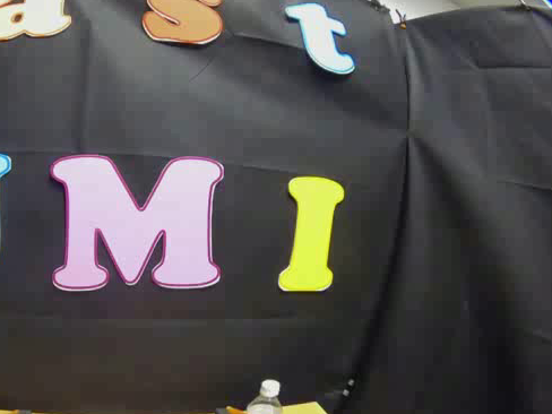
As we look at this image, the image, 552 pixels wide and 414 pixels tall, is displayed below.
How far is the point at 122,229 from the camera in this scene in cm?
72.3

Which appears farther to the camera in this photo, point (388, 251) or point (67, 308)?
point (388, 251)

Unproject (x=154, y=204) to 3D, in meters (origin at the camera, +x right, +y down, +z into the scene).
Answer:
(-0.254, -0.009, 0.754)

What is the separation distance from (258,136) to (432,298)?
2.232 feet

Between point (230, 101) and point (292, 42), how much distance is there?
31.1cm

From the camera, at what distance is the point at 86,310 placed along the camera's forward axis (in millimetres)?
683

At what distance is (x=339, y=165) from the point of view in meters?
0.969

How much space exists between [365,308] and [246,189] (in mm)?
505

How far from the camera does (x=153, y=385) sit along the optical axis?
0.736 m

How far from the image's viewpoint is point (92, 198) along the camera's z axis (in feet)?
2.292

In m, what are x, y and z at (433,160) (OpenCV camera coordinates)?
(0.488, -0.175, 1.039)

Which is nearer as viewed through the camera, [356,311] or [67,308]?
[67,308]

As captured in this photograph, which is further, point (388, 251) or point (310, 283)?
point (388, 251)

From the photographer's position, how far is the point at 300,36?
962 mm

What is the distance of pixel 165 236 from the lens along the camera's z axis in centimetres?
76.3

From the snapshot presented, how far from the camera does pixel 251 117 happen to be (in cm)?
86.9

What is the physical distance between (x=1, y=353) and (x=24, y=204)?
0.404 m

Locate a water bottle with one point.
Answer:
(265, 402)
